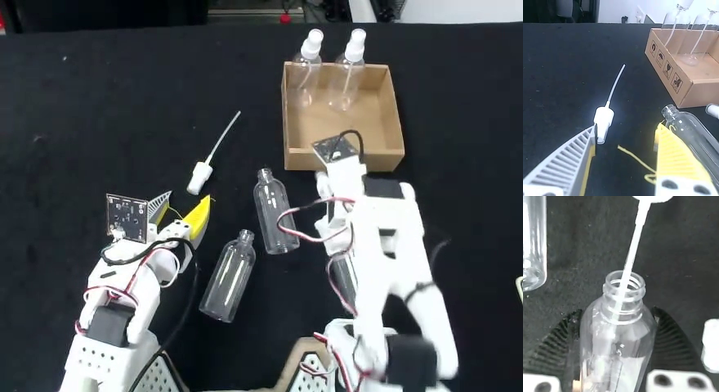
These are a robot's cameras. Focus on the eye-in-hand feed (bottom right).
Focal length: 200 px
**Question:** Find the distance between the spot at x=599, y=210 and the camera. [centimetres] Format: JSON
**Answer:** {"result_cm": 12.4}

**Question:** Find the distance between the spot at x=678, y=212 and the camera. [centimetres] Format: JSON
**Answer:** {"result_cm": 12.6}

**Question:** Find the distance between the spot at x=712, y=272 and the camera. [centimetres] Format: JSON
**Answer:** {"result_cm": 14.5}

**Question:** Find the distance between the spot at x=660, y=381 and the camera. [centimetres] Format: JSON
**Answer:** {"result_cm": 8.1}

